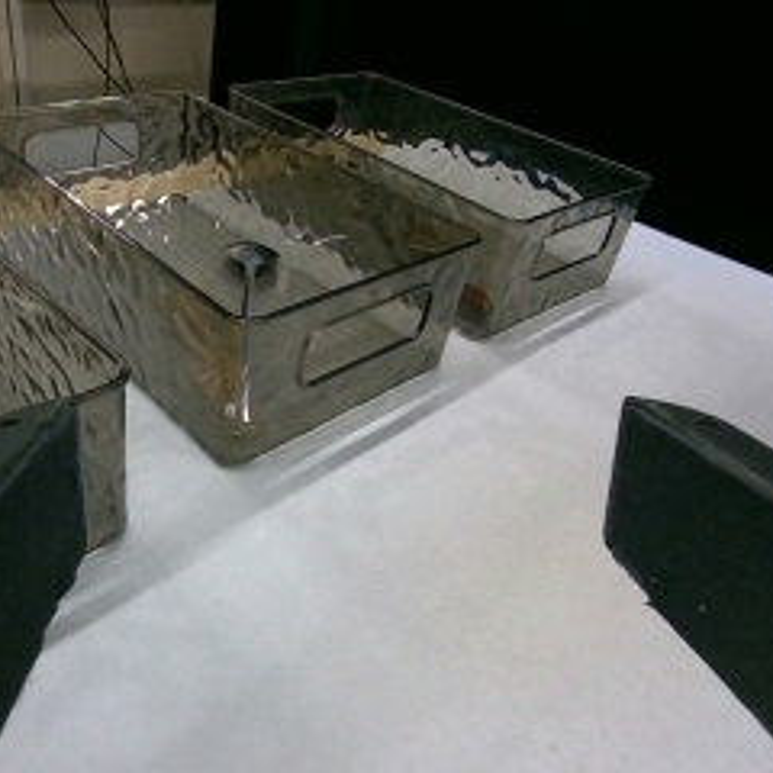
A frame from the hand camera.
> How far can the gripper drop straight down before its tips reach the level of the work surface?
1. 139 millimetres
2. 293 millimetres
1
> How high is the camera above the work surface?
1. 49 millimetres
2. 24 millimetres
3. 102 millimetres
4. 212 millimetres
4
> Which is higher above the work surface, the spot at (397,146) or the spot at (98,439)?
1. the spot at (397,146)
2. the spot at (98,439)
2
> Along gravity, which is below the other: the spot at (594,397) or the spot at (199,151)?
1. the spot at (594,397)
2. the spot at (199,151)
1
